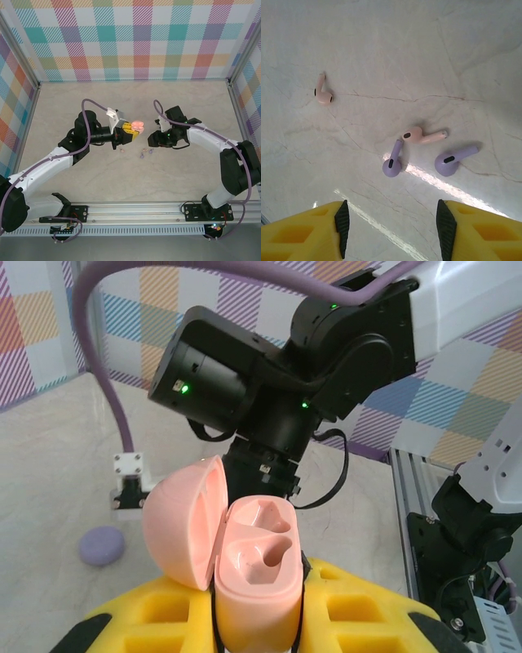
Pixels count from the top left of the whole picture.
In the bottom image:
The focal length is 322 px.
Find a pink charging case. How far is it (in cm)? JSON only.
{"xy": [257, 571], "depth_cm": 7.6}
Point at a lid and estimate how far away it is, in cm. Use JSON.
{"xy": [184, 522], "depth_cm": 6.3}
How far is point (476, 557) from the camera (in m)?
0.39
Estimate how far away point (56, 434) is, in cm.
53.9
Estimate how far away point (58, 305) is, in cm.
65.3
